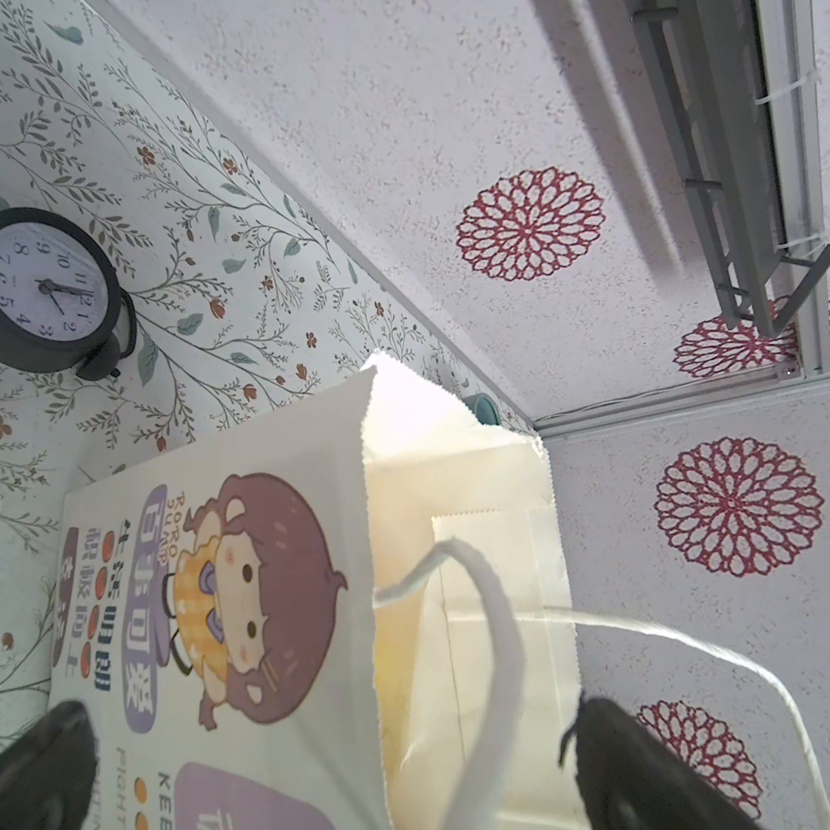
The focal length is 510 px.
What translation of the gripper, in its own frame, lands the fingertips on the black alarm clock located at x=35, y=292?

0.183m to the left, then 0.024m up, then 0.256m forward

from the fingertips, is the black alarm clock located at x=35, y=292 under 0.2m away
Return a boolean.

False

